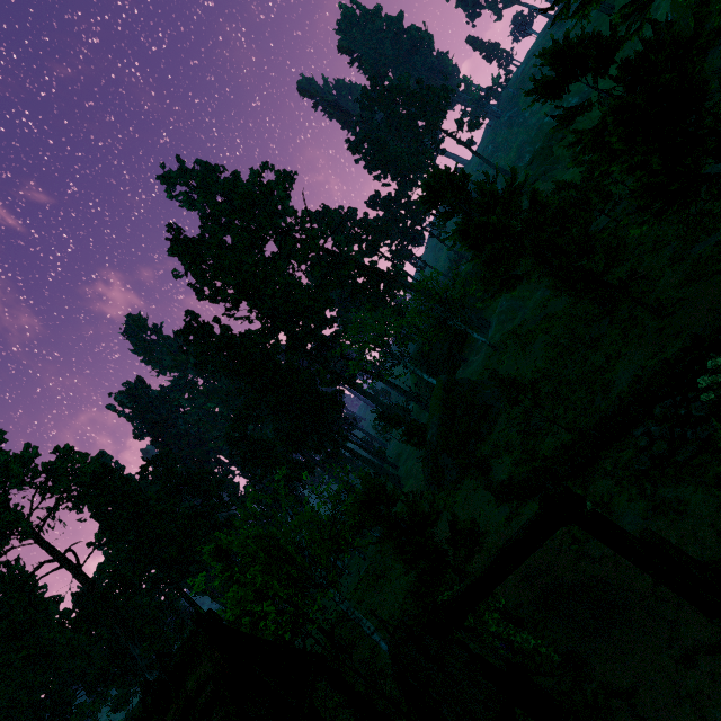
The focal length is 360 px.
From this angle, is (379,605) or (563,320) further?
(563,320)

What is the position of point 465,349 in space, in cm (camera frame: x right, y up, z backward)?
(1714, 174, -5866)

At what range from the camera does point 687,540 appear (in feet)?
25.0

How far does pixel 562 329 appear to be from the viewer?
25.7m

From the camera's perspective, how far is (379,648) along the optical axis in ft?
65.6

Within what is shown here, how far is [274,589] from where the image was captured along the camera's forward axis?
1188 cm

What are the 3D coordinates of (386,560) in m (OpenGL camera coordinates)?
(2.21, -16.73, -30.16)

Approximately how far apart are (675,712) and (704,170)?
92.7 ft

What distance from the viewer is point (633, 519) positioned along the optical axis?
930cm

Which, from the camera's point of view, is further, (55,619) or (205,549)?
(55,619)

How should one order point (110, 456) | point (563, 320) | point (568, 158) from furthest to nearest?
point (110, 456) → point (568, 158) → point (563, 320)

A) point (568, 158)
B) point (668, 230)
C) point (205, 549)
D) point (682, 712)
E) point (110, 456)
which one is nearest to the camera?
point (682, 712)

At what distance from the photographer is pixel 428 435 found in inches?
1099

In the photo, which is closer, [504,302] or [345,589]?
[345,589]

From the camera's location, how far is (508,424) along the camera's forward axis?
79.8 ft

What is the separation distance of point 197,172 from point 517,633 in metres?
62.1

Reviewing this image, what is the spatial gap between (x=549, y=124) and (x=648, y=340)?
7166cm

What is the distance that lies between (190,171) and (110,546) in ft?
180

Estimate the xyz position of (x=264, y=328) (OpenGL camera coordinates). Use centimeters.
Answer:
(-1301, 434, -4869)

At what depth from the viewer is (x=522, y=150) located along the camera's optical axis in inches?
2820

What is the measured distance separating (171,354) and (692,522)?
285 feet

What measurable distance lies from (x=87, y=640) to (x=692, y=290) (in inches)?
2492

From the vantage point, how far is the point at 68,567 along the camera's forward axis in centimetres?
3900
